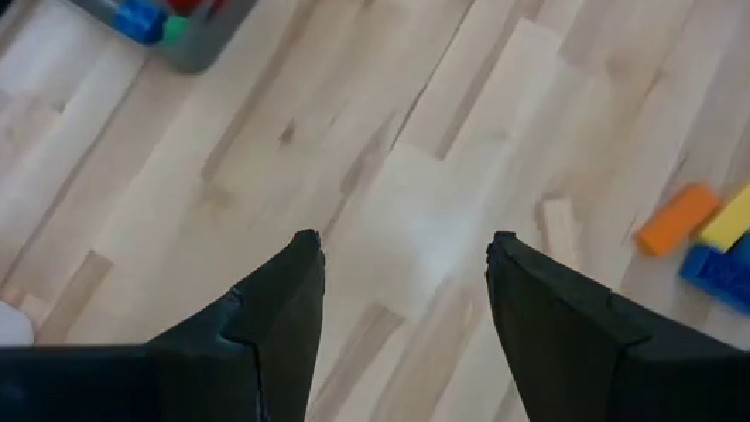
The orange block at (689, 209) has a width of 2.8 cm.
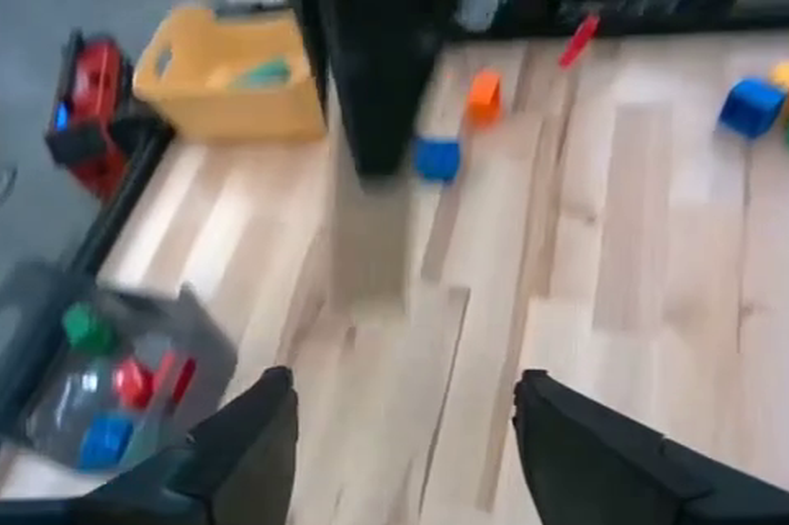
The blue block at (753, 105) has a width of 3.6 cm.
